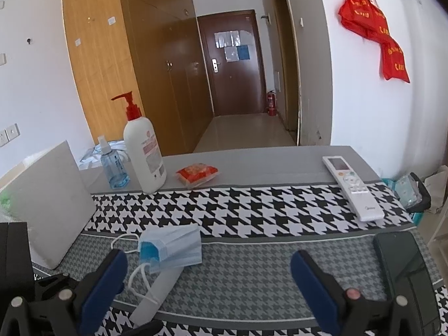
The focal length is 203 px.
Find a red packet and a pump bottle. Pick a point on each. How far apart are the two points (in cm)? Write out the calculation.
Red packet: pixel (196, 174), depth ≈ 37.4 cm
Pump bottle: pixel (144, 153), depth ≈ 34.9 cm
Gap across the image ≈ 10.1 cm
Depth gap = 37.4 - 34.9 = 2.5 cm
Distance = sqrt(gap across the image^2 + depth gap^2) = sqrt(10.1^2 + 2.5^2) = 10.4 cm
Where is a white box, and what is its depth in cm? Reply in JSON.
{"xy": [43, 200], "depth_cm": 24.2}
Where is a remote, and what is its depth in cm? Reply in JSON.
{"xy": [353, 186], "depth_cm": 27.0}
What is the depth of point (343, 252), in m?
0.21
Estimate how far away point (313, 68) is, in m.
1.15
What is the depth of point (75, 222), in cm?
31.2
